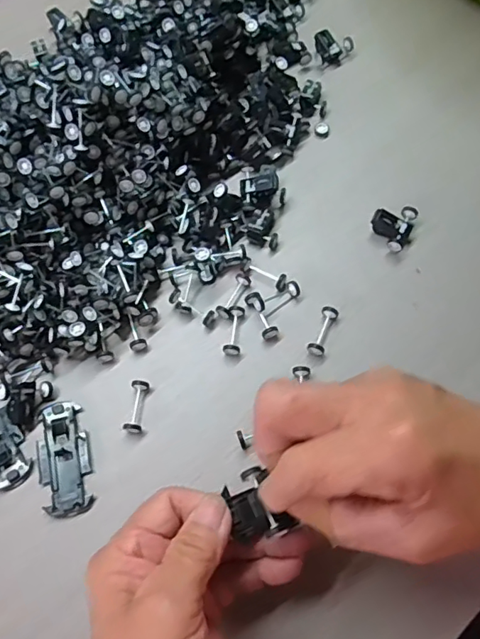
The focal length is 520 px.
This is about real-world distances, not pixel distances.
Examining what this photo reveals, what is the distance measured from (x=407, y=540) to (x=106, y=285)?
8.77 inches

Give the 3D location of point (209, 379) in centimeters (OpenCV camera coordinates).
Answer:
(-1.9, 3.8, 32.5)

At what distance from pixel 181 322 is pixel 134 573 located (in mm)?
161

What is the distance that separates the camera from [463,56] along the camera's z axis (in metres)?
0.436

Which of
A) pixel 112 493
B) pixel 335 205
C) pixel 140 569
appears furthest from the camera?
pixel 335 205

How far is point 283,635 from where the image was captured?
0.260m

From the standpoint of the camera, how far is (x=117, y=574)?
21.8cm

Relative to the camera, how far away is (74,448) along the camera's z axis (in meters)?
0.306

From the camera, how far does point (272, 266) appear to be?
14.03 inches

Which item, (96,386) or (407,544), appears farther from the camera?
(96,386)

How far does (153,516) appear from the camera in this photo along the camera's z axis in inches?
9.41

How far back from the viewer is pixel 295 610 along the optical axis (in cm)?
26.4

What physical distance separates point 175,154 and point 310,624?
11.90 inches

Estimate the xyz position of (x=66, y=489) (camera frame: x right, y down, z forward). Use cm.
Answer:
(-9.9, 9.8, 29.6)

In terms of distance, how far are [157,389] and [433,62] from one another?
0.349 meters

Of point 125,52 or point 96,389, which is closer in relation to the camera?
point 96,389

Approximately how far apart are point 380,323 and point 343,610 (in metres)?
0.165

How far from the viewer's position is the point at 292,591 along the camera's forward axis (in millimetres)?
266

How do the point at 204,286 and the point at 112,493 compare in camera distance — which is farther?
the point at 204,286

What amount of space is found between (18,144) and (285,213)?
17.9cm

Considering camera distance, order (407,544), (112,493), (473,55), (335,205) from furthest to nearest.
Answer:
1. (473,55)
2. (335,205)
3. (112,493)
4. (407,544)

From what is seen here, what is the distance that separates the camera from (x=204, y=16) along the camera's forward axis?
0.396 m

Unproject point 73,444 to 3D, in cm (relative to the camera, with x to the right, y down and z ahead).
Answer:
(-9.9, 7.5, 30.8)
